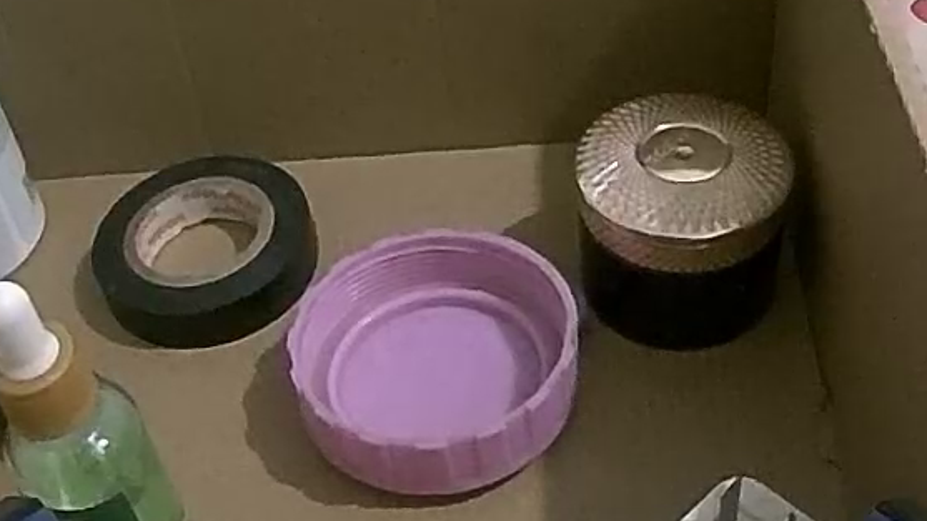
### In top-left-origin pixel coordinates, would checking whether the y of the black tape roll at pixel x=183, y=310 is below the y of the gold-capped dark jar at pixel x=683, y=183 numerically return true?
no

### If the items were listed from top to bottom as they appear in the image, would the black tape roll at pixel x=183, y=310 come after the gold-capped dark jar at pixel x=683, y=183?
yes

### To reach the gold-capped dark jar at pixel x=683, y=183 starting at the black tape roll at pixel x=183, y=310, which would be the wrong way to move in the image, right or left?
left

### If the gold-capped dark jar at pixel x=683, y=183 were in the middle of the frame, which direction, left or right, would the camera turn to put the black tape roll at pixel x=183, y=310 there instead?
left

